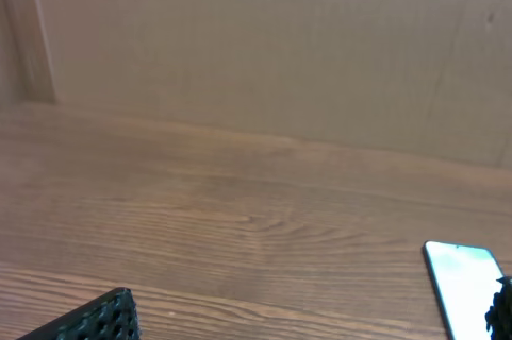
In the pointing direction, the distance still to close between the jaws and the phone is 8 inches.
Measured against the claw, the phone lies right.
